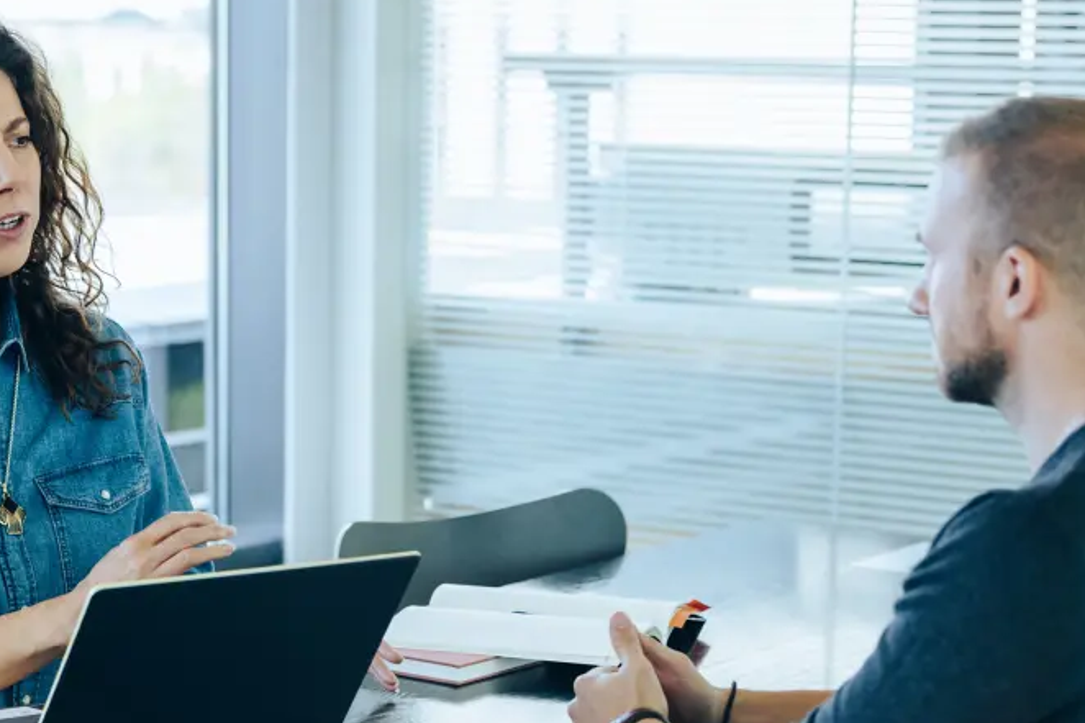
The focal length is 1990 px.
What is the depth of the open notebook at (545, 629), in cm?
224.0
